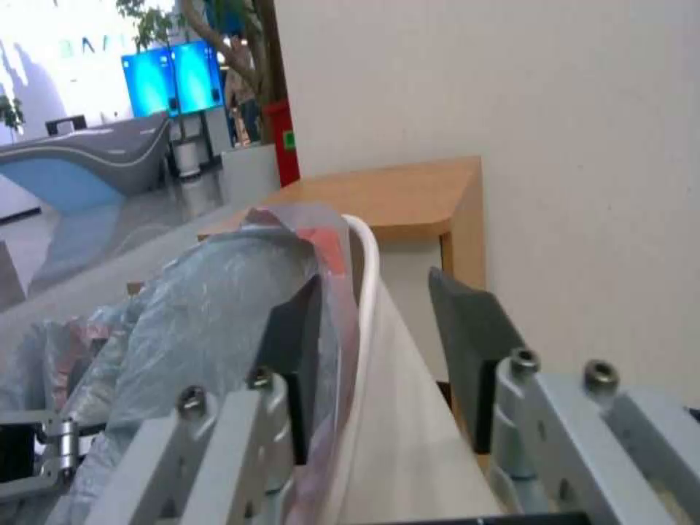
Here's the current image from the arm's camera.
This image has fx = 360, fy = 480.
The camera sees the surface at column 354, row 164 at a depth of 811 millimeters.
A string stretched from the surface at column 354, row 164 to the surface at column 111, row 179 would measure 5284 millimeters.
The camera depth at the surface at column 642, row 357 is 702 millimeters.
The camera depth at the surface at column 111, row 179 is 4873 millimeters.
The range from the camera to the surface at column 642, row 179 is 617 millimeters.
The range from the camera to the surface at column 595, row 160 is 635 millimeters.
